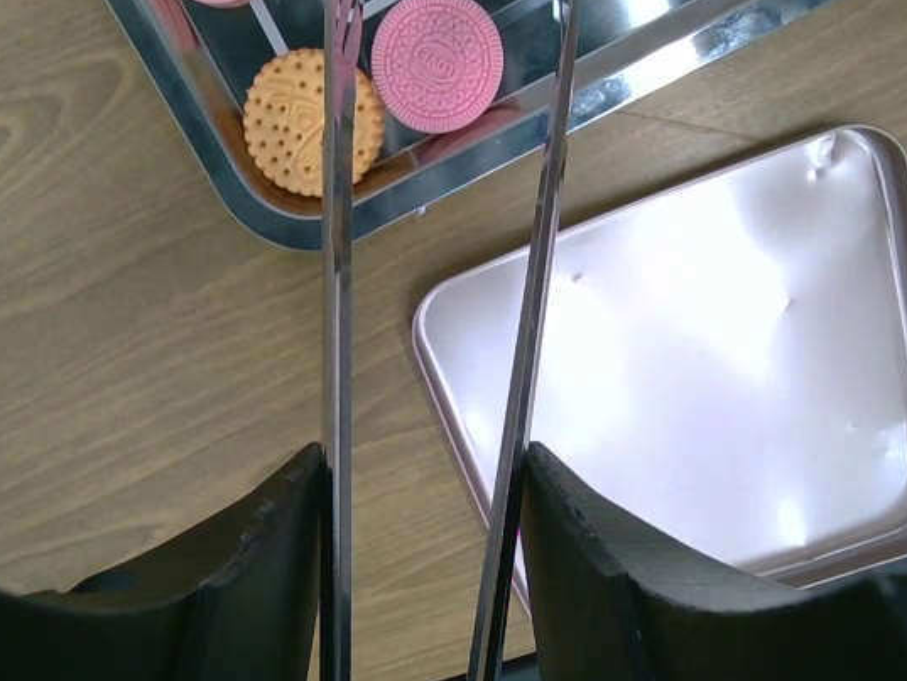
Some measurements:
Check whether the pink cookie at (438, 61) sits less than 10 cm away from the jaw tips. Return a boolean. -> false
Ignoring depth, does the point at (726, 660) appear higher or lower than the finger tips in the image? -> lower
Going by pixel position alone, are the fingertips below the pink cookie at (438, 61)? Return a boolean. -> true
